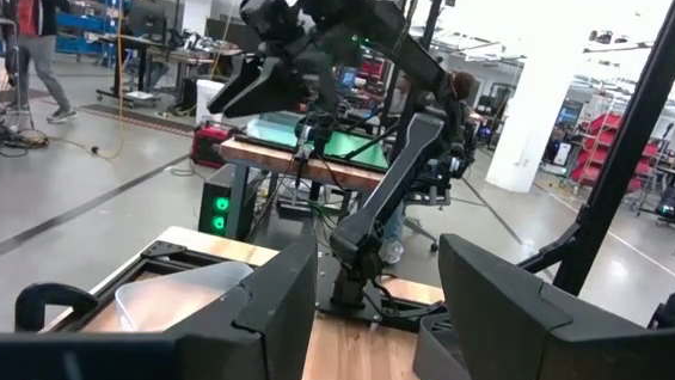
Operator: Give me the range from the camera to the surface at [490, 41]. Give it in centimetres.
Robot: approx. 501.5 centimetres
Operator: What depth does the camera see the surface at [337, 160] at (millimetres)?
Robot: approx. 1773 millimetres
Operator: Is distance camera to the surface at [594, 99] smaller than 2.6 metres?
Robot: nope
